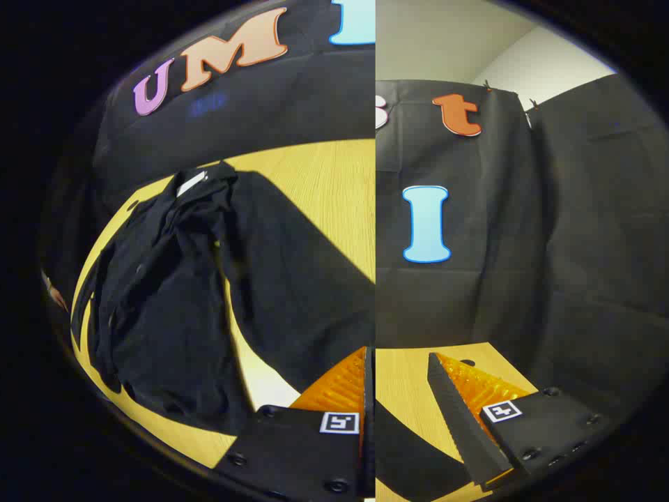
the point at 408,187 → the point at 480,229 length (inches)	12
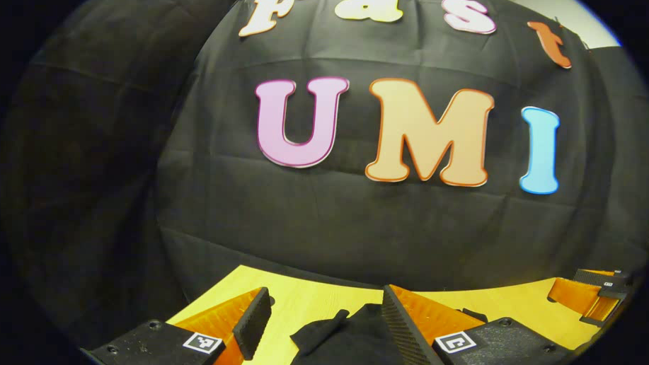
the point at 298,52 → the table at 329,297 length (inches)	31
